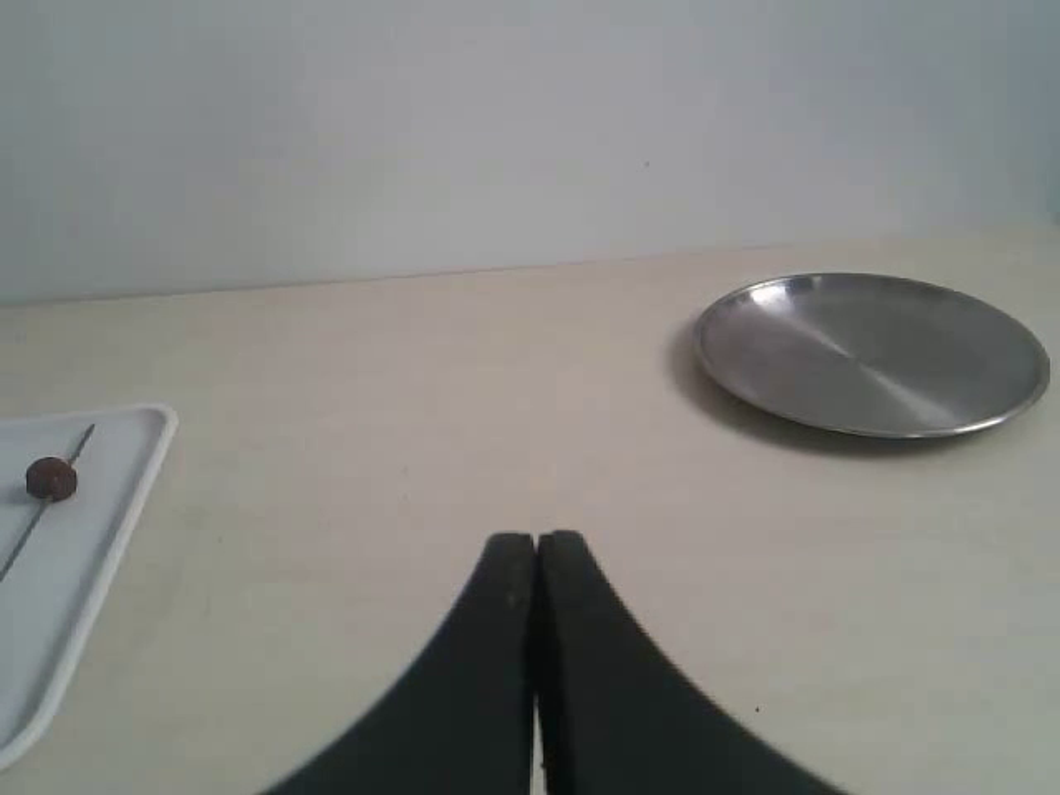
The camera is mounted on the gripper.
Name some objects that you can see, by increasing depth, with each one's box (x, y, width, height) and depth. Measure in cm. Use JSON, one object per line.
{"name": "white plastic tray", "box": [0, 406, 177, 364], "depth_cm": 38.2}
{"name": "small brown ball", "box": [25, 457, 53, 45], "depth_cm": 43.8}
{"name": "round silver metal tray", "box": [694, 273, 356, 166], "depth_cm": 53.4}

